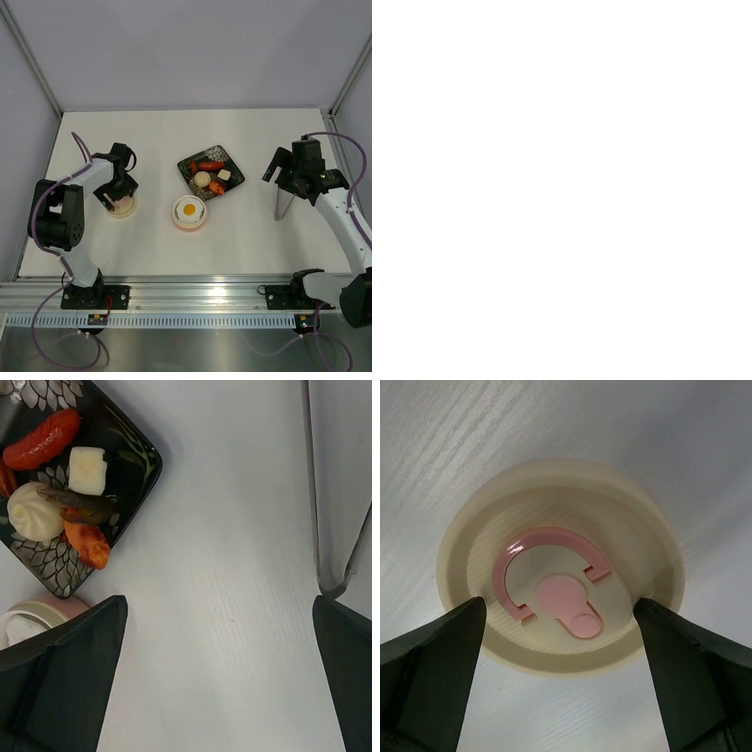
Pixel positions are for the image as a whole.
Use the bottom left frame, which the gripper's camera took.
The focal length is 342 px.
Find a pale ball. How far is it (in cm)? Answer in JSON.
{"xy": [35, 511], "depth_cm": 32.0}
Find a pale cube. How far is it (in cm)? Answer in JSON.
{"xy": [86, 470], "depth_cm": 30.5}
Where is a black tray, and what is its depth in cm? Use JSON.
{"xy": [134, 442], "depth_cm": 30.1}
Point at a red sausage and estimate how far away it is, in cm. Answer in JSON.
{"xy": [43, 437], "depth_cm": 30.7}
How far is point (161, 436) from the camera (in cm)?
31.0
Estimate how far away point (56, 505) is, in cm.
32.2
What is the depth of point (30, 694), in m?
0.076
